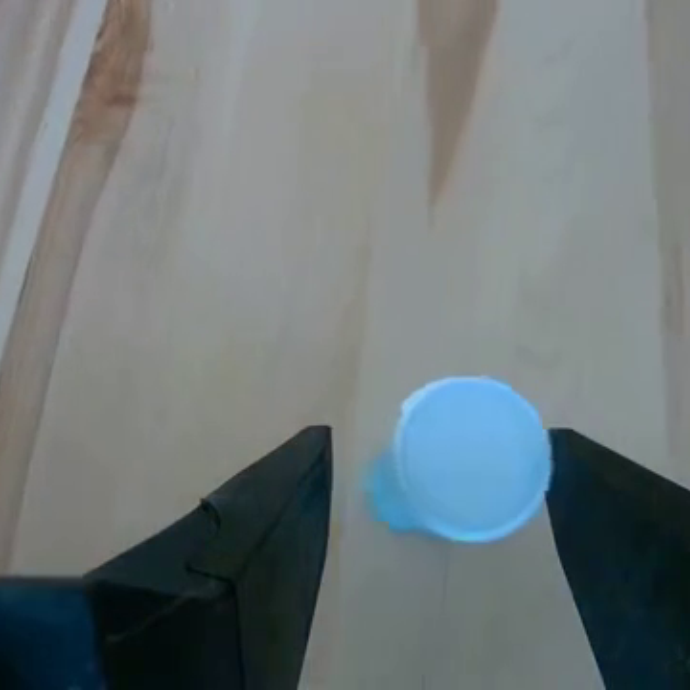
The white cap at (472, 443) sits 9mm from the gripper's fingertips.
